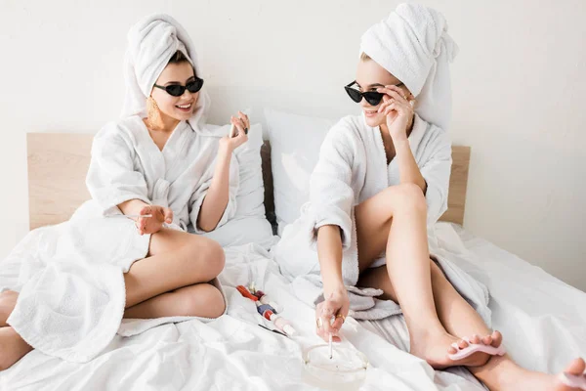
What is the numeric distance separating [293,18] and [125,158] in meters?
0.84

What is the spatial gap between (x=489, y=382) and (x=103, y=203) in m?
1.07

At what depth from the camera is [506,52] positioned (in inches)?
82.7

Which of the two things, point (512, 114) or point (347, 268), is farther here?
point (512, 114)

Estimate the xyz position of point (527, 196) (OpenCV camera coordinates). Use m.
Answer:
(0.99, 0.01, 2.24)

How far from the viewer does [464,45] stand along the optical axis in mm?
2074

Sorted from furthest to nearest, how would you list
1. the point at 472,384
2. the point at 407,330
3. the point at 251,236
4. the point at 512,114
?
the point at 512,114 > the point at 251,236 > the point at 407,330 > the point at 472,384

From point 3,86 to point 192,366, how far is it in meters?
1.41

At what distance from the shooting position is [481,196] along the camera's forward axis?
86.8 inches

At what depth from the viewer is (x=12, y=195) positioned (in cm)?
197

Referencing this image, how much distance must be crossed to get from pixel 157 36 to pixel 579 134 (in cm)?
171

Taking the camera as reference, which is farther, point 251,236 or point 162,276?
point 251,236

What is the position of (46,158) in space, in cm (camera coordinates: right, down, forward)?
(-88, -13, 190)

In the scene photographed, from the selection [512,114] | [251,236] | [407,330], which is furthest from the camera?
[512,114]

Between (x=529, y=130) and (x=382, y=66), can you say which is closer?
(x=382, y=66)

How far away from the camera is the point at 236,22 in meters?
1.96

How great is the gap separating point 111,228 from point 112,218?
6 centimetres

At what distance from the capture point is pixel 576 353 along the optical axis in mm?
1137

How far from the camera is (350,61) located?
6.69ft

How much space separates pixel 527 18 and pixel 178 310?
1741mm

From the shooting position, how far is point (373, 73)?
1417mm

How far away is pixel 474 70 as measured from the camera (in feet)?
6.90

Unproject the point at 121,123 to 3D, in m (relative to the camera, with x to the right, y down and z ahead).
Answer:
(-0.54, -0.23, 1.69)
